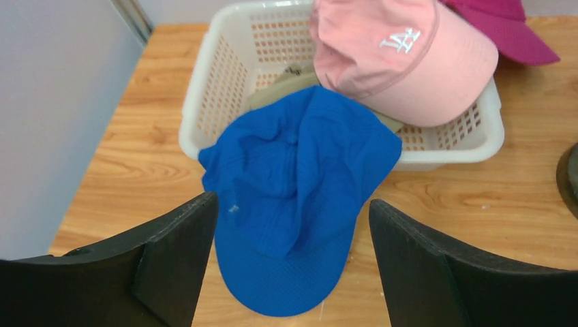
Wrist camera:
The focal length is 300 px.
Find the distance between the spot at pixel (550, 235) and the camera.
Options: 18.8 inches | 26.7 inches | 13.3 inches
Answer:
13.3 inches
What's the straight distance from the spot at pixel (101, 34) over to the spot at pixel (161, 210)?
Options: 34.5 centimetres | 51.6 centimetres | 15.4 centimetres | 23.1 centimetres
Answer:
34.5 centimetres
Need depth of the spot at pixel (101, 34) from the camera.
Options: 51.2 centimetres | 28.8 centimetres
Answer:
51.2 centimetres
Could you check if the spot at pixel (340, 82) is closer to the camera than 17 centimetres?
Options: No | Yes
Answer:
No
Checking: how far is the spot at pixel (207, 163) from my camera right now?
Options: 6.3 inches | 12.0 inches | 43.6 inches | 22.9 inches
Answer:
12.0 inches
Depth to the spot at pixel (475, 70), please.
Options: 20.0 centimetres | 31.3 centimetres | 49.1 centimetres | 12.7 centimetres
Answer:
31.3 centimetres
